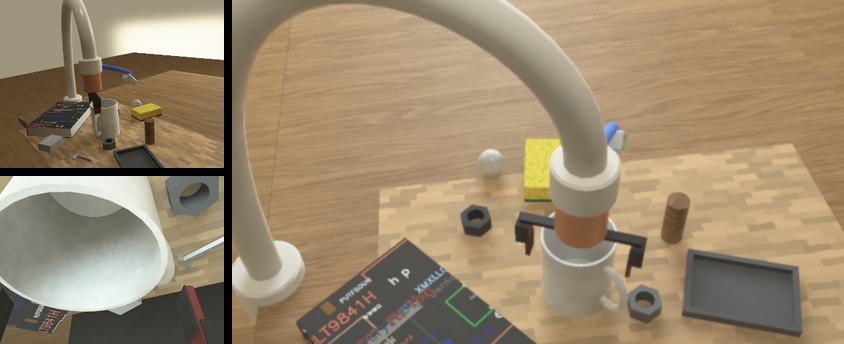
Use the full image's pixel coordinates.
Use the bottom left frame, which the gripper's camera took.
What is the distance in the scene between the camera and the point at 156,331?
0.60 metres

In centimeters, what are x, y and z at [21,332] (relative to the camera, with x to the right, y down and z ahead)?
(-91.1, 72.5, 198.4)

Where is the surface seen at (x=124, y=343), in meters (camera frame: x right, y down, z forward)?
(0.038, 0.262, 0.621)

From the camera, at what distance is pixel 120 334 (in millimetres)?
644

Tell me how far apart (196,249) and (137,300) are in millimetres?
110

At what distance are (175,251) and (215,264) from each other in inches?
2.52

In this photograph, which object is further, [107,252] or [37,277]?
[107,252]

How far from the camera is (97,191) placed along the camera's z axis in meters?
0.07

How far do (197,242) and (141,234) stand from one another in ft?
0.40

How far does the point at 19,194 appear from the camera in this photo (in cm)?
7.0

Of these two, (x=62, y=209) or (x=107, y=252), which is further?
(x=62, y=209)

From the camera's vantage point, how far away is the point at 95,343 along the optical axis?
666mm

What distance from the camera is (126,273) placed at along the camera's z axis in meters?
0.14

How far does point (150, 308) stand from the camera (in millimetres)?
655

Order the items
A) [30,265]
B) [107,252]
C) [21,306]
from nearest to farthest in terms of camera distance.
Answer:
[30,265]
[107,252]
[21,306]

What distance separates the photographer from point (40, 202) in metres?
0.16

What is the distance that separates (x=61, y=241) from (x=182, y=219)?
12.8cm
